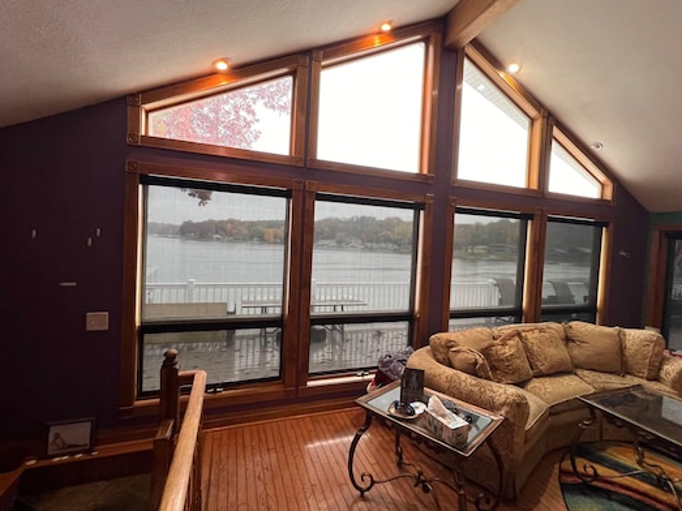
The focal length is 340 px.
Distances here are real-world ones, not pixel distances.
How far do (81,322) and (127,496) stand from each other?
127cm

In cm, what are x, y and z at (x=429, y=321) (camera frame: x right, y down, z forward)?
(94, 69, 356)

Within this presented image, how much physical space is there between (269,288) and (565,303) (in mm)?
3714

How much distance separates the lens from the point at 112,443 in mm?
2718

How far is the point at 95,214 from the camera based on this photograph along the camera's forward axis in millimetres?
2620

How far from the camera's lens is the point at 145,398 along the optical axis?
9.30 feet

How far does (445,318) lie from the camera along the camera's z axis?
11.8 feet

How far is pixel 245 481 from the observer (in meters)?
2.27

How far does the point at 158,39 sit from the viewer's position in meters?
2.09

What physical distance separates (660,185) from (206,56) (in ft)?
16.9

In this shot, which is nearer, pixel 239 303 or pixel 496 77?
pixel 239 303

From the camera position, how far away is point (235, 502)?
2.09 m

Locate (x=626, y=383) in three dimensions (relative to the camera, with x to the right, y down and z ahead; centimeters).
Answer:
(246, 110, 282)

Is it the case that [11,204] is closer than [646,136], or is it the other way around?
[11,204]

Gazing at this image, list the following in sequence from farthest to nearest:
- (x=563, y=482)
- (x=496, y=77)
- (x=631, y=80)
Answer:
1. (x=496, y=77)
2. (x=631, y=80)
3. (x=563, y=482)

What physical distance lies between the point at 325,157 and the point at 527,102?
2.58 meters

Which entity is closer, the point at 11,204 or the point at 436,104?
the point at 11,204

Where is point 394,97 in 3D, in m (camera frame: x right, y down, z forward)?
(0.56, -1.62, 3.49)

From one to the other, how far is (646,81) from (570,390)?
110 inches

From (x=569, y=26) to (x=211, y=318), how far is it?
4.00 metres

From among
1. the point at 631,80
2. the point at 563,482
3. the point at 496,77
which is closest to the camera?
the point at 563,482

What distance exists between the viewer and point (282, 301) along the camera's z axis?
3163 millimetres

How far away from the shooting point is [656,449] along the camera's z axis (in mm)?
2610
